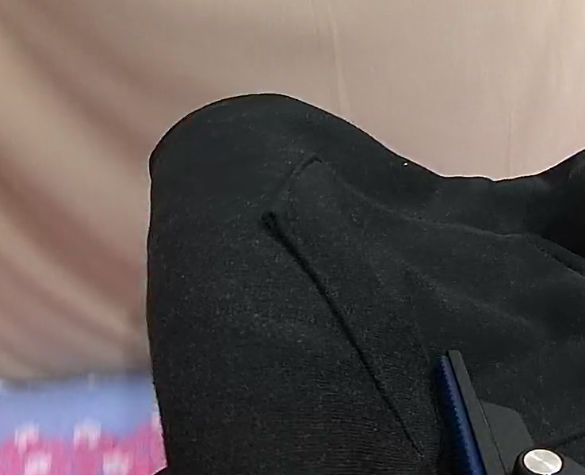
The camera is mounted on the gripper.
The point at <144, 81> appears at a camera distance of 407mm.
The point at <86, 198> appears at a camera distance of 471mm.
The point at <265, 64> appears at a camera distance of 414mm.
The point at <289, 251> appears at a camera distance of 113mm.
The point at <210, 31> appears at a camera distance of 389mm.
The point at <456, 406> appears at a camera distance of 87mm.
